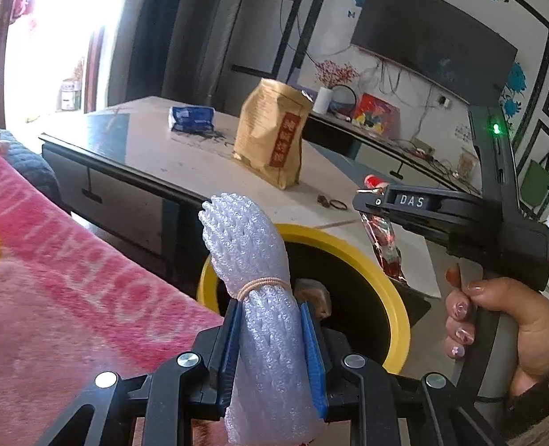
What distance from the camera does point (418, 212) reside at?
0.157 metres

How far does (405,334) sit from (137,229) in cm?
71.0

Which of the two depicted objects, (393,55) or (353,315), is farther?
(393,55)

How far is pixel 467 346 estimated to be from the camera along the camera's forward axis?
0.433 ft

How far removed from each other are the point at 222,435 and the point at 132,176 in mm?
624

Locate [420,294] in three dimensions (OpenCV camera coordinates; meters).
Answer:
(0.324, 0.153, 0.524)

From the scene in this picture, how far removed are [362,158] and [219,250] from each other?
1806 mm

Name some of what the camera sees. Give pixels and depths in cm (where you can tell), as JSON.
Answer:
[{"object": "white foam net sleeve", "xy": [260, 305]}, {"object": "pink blanket", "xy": [65, 288], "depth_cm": 16.8}, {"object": "red wrapper", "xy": [385, 248], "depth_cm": 21.3}, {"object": "yellow trash bin", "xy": [400, 323], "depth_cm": 31.6}]

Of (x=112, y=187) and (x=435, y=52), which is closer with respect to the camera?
(x=112, y=187)

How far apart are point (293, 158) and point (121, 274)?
54.7cm

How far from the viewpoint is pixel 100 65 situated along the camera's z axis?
1.283 m

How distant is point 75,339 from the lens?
0.460 ft

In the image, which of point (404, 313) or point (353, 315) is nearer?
point (404, 313)

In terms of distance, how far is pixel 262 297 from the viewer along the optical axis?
11.7 centimetres

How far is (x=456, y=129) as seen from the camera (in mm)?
1744

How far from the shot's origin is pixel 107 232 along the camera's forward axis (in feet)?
2.524

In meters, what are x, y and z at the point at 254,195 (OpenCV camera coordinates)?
(-0.048, -0.066, 0.642)

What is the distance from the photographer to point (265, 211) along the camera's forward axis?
0.599 meters
